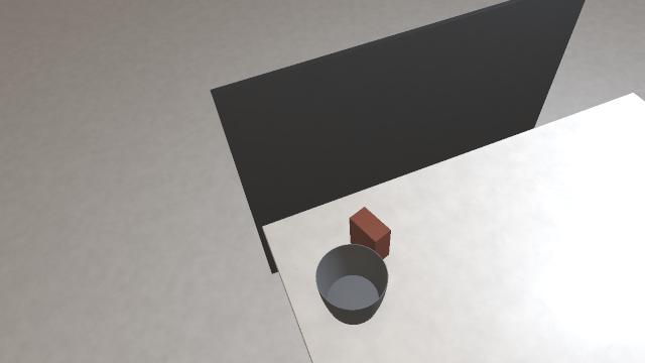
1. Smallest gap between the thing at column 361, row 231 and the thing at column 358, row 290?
27 millimetres.
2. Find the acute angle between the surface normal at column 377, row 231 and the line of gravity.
1°.
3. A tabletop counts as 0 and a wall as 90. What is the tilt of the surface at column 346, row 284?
0°.
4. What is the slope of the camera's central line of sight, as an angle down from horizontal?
51°.
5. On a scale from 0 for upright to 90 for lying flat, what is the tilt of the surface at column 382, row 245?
0°.
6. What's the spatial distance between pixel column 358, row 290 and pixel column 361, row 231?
149 millimetres.
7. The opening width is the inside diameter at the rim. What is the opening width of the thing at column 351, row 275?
160 millimetres.
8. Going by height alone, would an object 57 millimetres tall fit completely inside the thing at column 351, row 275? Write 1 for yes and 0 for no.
1
